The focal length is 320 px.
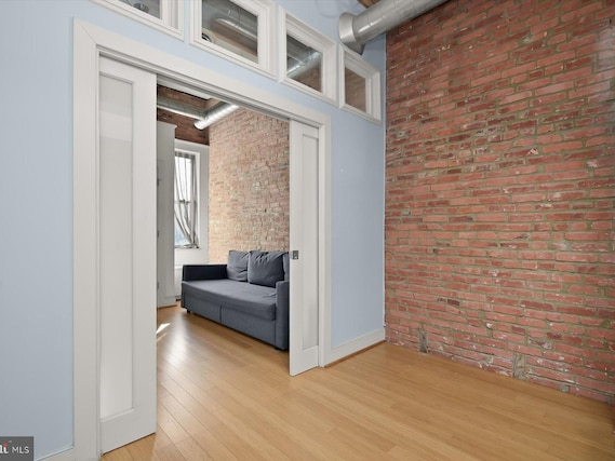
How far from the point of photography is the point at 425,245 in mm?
3329

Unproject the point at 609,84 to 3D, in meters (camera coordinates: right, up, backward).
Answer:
(2.24, 1.09, -2.37)

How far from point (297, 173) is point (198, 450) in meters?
2.09

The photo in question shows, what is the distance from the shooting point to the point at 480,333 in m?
2.96

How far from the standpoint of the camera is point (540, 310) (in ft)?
8.67

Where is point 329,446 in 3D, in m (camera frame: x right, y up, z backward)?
(0.13, -1.26, -1.84)

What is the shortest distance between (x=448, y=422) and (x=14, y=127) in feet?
9.74

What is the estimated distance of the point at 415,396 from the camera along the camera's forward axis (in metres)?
2.43

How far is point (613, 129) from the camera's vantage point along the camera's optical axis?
2.35 metres

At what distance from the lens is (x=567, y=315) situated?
252 centimetres

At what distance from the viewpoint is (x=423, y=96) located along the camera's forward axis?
3342mm

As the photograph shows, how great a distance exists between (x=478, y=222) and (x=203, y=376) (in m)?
2.84

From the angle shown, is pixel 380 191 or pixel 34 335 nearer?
pixel 34 335

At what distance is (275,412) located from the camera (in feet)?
7.15

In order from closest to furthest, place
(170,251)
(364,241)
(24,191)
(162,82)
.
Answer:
1. (24,191)
2. (162,82)
3. (364,241)
4. (170,251)

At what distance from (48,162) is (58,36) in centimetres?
65

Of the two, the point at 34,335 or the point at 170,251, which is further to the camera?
the point at 170,251

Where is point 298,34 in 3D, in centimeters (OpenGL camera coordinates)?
(-8, 176, -283)

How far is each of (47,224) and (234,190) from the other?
4356 millimetres

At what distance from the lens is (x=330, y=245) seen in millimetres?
3029

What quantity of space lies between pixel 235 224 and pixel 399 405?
4.30 m

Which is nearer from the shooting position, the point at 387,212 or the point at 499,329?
the point at 499,329

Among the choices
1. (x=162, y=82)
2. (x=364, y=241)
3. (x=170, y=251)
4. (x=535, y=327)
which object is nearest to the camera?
(x=162, y=82)
